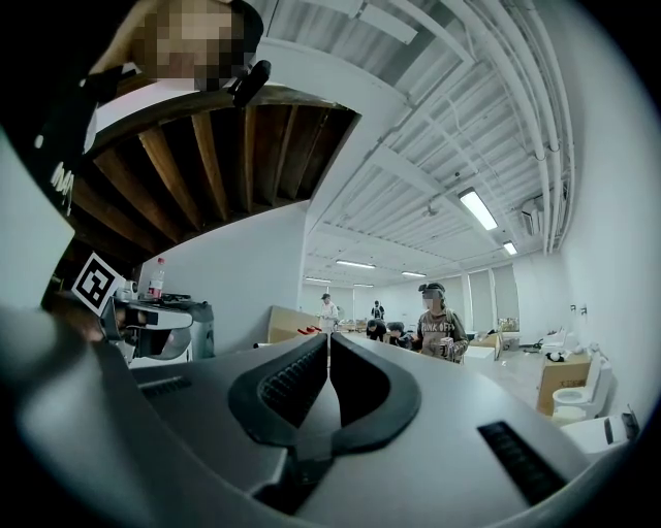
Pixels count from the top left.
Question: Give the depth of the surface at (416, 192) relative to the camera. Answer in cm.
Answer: 179.2 cm.

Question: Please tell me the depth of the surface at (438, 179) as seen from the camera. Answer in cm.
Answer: 152.1 cm.

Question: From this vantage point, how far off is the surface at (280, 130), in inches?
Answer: 32.2 in.

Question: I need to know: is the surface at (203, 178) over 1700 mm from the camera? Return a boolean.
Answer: False

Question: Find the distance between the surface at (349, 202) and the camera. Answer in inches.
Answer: 84.2 in.

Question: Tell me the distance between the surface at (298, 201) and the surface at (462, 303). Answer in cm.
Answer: 516.1 cm.

